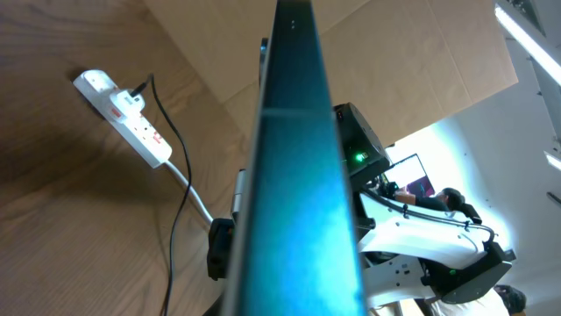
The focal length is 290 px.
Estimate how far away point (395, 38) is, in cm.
78.1
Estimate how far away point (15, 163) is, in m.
0.360
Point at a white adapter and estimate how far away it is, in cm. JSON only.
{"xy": [119, 106], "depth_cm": 48.9}
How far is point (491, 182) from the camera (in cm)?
363.4
